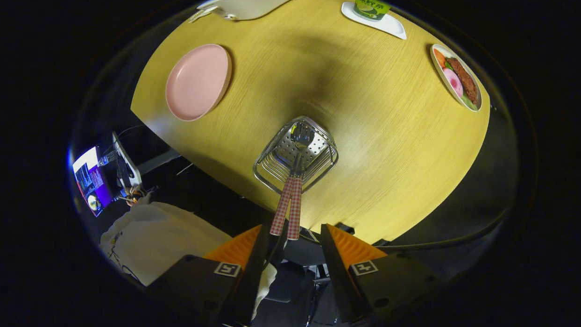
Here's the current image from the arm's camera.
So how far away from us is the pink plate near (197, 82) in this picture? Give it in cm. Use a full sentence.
The distance from the camera to the pink plate near (197, 82) is 24 centimeters.

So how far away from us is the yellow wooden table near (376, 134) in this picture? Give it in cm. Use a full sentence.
The distance from the camera to the yellow wooden table near (376, 134) is 24 centimeters.

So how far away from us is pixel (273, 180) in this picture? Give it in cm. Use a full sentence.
The distance from the camera to pixel (273, 180) is 31 centimeters.

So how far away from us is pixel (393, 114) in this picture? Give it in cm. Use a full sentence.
The distance from the camera to pixel (393, 114) is 21 centimeters.

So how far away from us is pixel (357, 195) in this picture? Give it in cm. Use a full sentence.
The distance from the camera to pixel (357, 195) is 29 centimeters.

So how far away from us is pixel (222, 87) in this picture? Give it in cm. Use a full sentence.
The distance from the camera to pixel (222, 87) is 23 centimeters.

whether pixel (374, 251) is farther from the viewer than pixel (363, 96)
no

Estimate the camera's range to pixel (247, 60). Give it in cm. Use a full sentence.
The z-distance from the camera to pixel (247, 60) is 22 centimeters.

